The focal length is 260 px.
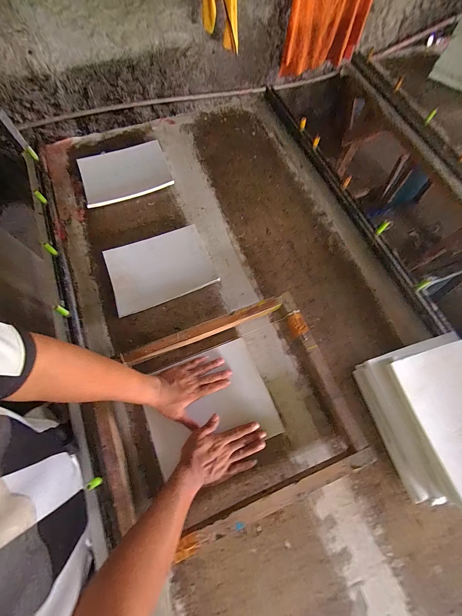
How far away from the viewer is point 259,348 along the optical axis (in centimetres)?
63.4

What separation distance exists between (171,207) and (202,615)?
36.05 inches

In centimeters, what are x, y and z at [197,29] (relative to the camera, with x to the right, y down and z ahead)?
(-15.5, -128.9, 120.7)

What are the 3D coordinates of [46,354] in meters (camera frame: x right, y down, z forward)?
(-0.246, 0.062, 0.337)

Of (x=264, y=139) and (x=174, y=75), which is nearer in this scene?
(x=264, y=139)

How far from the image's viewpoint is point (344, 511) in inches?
20.07

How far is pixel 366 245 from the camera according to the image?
28.36 inches

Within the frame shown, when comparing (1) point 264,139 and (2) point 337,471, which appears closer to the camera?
(2) point 337,471

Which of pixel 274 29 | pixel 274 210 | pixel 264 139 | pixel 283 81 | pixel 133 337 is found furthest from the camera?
pixel 283 81

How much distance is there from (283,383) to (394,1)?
2.087 metres

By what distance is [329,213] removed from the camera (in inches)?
30.50

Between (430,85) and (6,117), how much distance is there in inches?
71.18

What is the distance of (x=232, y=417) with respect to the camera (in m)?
0.567

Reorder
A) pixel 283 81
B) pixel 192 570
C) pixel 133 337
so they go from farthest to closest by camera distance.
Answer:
pixel 283 81, pixel 133 337, pixel 192 570

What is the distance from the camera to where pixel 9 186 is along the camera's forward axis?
4.398 feet

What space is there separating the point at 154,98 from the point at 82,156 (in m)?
0.886

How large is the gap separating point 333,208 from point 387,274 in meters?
0.251

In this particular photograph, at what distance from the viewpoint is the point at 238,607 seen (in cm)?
45.2

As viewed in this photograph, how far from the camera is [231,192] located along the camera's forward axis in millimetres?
803

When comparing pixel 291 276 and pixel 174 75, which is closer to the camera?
pixel 291 276

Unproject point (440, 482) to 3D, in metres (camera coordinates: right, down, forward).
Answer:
(0.371, 0.309, 0.450)

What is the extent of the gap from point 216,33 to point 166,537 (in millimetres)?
1826

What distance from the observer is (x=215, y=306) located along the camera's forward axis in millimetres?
677
